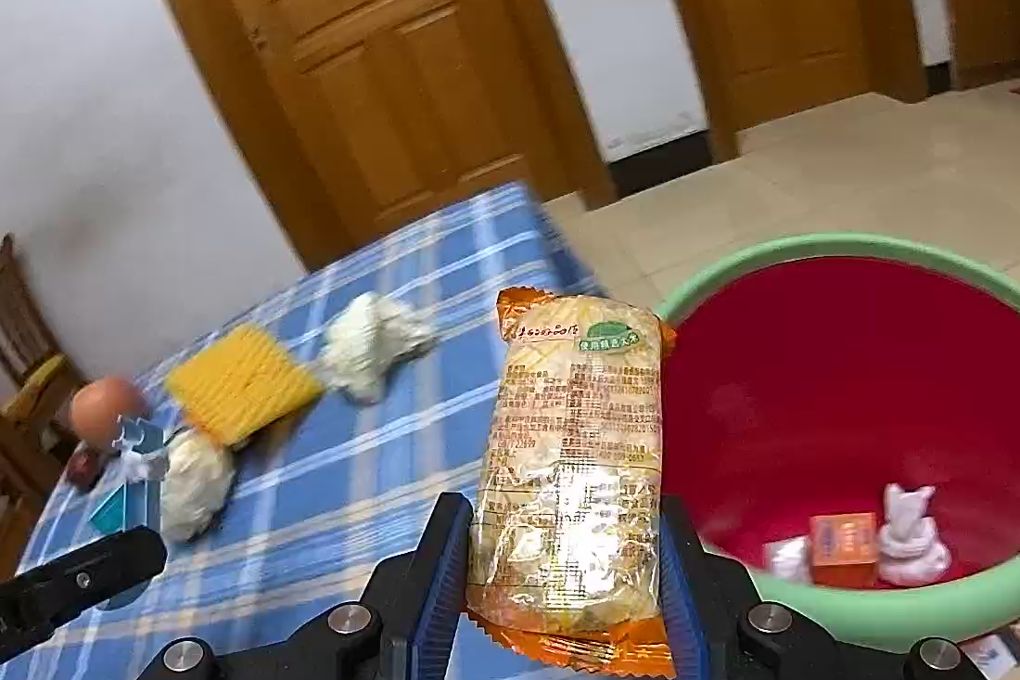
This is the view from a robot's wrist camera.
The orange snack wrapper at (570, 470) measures 3.8 cm across.
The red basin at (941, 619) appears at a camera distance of 12.9 cm.
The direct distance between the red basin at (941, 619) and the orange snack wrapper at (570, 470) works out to 12.2 cm.
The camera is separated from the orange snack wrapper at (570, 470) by 11.6 cm.
